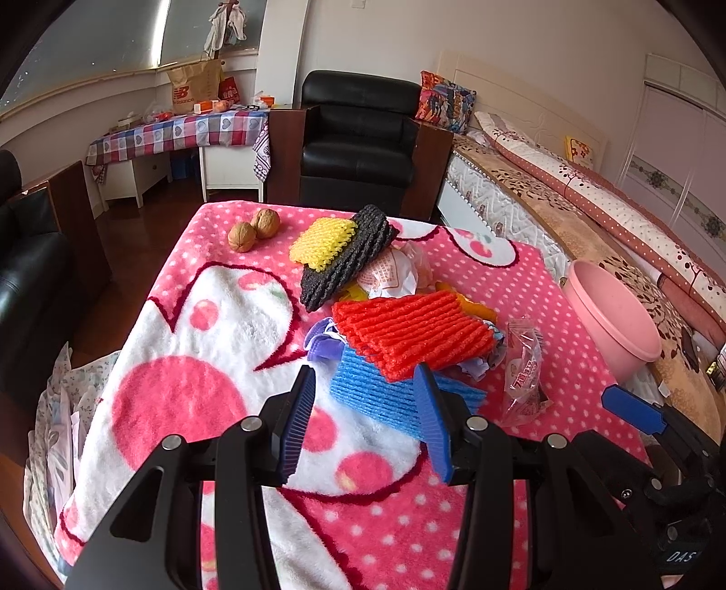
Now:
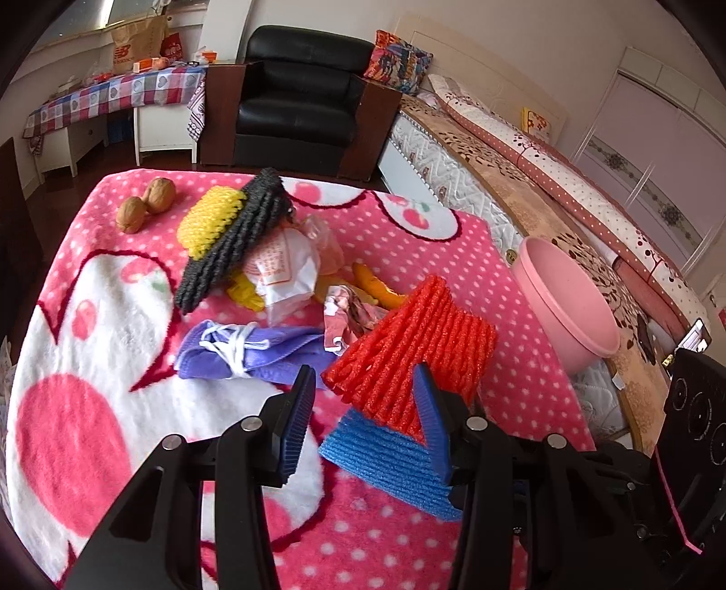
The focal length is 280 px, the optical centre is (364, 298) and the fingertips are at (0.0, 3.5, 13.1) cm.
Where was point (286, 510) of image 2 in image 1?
[389, 464]
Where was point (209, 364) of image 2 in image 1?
[335, 347]
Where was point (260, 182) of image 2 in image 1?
[366, 215]
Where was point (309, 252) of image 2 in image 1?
[410, 268]
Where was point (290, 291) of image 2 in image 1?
[399, 294]
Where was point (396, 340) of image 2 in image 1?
[477, 342]
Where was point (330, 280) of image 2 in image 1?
[421, 293]
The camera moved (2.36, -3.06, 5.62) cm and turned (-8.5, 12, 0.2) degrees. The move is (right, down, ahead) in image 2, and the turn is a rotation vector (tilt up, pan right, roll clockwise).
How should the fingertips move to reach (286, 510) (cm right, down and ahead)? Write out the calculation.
Match in image 1: (389, 464)
Lens distortion: too large to triangulate
Depth ≈ 11.2 cm
Right of the camera ≈ -4.1 cm
Down from the camera ≈ 11.2 cm
From the fingertips = (right, down, depth) - fingertips = (-4.1, 11.2, 11.2) - (0.0, 3.5, 13.1) = (-4.1, 7.7, -1.9) cm
Between the fingers? no
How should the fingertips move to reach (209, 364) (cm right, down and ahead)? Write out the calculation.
Match in image 1: (335, 347)
Lens distortion: too large to triangulate
Depth ≈ 13.5 cm
Right of the camera ≈ -8.6 cm
Down from the camera ≈ 3.6 cm
From the fingertips = (right, down, depth) - fingertips = (-8.6, 3.6, 13.5) - (0.0, 3.5, 13.1) = (-8.6, 0.1, 0.4) cm
Between the fingers? no
